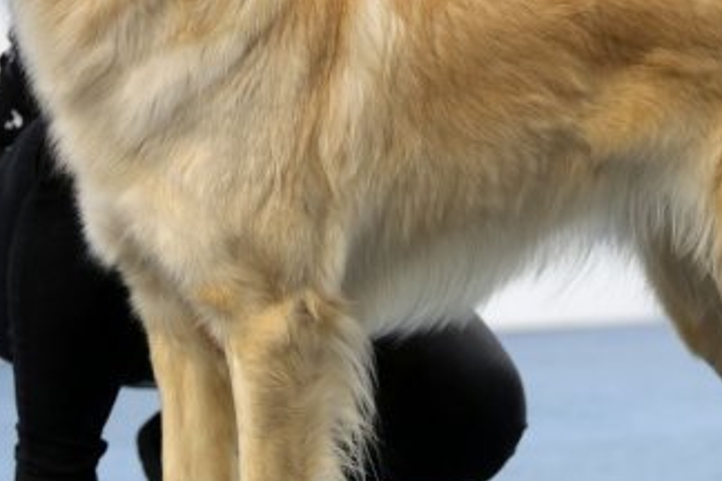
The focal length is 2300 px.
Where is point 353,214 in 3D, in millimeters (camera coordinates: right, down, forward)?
(-9, -31, 2785)

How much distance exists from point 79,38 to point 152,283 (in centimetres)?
31

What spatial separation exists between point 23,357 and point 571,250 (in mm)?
741

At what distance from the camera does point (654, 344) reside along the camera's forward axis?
5.26m

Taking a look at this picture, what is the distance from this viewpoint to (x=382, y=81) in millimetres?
2788

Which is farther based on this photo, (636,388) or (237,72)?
(636,388)

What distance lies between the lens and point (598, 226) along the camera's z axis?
3.00 m

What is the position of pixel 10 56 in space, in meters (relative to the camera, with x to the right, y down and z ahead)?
(-0.50, -0.26, 3.28)

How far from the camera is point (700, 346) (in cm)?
322

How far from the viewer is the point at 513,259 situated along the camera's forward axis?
298cm

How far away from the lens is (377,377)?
126 inches

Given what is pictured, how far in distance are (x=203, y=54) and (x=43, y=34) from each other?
0.21 m

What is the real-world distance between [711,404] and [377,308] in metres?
1.89

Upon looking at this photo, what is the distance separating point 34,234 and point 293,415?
20.7 inches

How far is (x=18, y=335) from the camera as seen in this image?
10.1ft

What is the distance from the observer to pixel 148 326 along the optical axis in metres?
2.88

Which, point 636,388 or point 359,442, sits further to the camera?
point 636,388

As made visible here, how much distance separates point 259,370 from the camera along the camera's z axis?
107 inches

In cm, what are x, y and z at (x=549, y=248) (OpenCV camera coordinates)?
(25, 1, 301)

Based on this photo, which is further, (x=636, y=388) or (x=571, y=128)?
(x=636, y=388)

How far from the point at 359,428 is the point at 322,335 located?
5.9 inches
